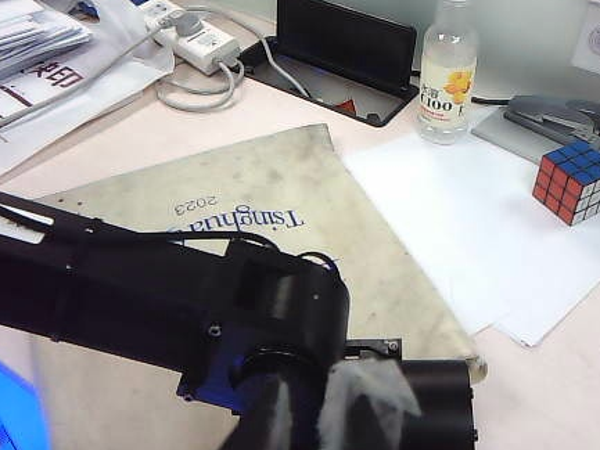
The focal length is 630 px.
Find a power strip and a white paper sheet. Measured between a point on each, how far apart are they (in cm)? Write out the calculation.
Power strip: at (209, 46), depth ≈ 86.0 cm
White paper sheet: at (506, 262), depth ≈ 62.4 cm
Offset across the image ≈ 43.4 cm
Depth offset = 86.0 - 62.4 = 23.6 cm
Total distance = √(offset across the image² + depth offset²) = √(43.4² + 23.6²) = 49.4 cm
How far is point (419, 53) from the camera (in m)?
0.891
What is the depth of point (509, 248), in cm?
63.8
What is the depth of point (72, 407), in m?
0.485
